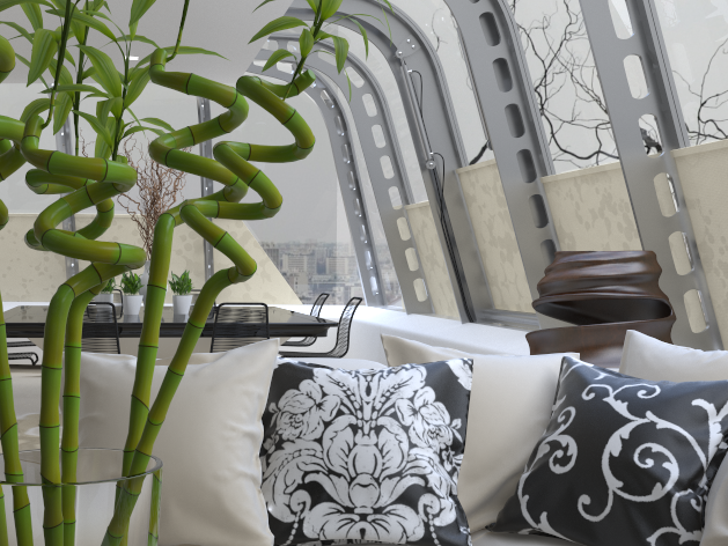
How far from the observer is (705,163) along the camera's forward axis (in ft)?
15.8

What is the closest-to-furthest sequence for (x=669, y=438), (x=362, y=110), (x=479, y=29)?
(x=669, y=438), (x=479, y=29), (x=362, y=110)

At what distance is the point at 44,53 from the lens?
953 mm

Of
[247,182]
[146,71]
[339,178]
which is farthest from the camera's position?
[339,178]

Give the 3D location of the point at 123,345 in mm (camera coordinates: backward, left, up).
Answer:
(-7329, 1740, -523)

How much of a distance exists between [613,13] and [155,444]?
3.85 metres

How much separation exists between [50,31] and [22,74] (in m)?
9.01

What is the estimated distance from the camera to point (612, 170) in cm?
566

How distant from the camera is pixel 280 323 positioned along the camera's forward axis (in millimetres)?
7197

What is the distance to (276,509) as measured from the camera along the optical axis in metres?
2.44

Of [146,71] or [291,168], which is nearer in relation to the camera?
[146,71]

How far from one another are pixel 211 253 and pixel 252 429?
9088 mm

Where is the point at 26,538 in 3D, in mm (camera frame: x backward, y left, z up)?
(-944, 316, -249)

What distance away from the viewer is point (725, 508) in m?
2.12

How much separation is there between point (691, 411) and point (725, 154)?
2.52 metres

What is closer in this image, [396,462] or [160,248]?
[160,248]

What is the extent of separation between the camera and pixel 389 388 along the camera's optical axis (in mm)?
2575

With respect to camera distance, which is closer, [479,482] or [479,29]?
[479,482]

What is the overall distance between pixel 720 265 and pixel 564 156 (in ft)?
5.24

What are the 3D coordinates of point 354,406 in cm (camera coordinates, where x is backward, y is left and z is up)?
(-253, 2, -33)

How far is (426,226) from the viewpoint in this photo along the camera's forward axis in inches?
358

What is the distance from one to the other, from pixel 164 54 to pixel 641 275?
3.32 m

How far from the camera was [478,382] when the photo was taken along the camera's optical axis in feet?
9.06
